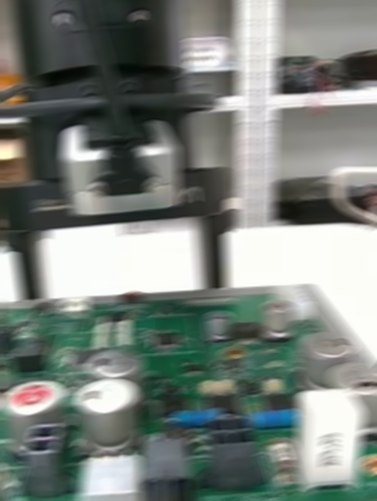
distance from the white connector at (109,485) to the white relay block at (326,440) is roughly 2.3 in
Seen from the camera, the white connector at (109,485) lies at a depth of 5.1 in.
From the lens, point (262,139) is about 90.6 in away.
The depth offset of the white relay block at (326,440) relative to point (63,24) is -4.1 in.
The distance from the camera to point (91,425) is 5.9 in.
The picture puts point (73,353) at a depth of 8.4 in.
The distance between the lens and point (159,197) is 7.6 in.
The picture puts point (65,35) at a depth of 9.3 in.
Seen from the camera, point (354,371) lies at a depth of 6.5 in.
